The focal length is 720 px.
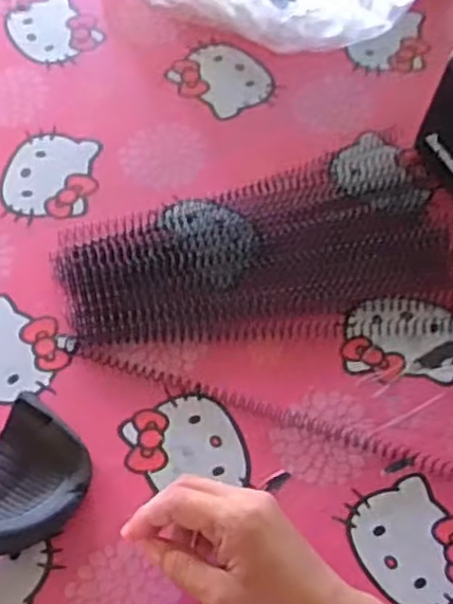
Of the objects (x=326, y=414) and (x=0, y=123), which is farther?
(x=0, y=123)

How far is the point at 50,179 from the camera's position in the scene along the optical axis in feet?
1.85

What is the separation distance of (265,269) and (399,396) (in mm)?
128

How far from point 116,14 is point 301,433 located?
419mm

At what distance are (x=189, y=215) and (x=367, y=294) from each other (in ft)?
0.47

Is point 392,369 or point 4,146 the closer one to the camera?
point 392,369

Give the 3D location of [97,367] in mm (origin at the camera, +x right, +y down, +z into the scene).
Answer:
(-86, 44, 478)

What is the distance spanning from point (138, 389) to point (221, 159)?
210 millimetres

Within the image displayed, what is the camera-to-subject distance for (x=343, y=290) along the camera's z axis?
0.52 meters

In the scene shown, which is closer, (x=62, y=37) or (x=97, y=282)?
(x=97, y=282)

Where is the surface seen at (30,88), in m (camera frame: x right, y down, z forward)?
(-0.162, -0.173, 0.613)

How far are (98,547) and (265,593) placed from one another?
0.12 meters

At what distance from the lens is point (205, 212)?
1.793 ft

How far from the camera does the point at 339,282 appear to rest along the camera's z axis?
524mm

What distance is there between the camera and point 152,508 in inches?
14.62

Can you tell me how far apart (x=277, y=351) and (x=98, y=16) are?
36.2cm

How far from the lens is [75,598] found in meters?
0.40

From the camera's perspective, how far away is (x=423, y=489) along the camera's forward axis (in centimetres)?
45.1

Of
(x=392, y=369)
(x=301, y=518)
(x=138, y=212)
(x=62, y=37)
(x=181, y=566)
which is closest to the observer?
(x=181, y=566)

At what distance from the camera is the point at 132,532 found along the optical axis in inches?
14.96

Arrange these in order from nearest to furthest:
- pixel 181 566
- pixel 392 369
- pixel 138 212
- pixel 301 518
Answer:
pixel 181 566, pixel 301 518, pixel 392 369, pixel 138 212

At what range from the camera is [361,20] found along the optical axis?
2.016 feet

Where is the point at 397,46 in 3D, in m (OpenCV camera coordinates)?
(0.147, -0.218, 0.673)
